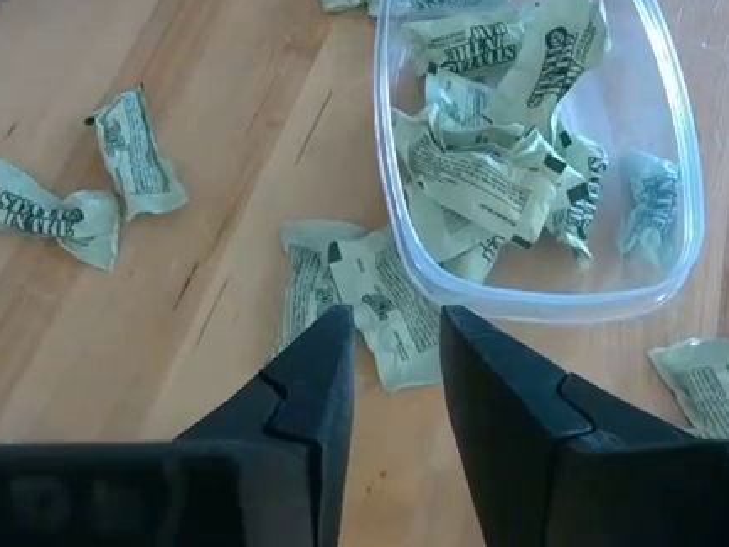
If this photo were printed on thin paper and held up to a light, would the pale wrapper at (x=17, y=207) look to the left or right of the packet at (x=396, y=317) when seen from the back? right
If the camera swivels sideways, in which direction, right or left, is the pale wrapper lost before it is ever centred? right
